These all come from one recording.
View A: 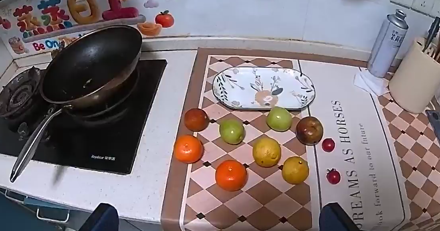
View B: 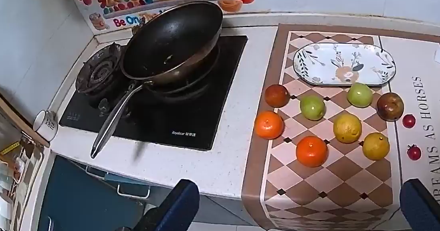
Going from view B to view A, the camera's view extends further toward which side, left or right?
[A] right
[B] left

[A] right

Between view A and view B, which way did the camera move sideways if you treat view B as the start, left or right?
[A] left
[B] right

[B] right

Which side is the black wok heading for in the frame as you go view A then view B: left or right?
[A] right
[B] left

[A] right

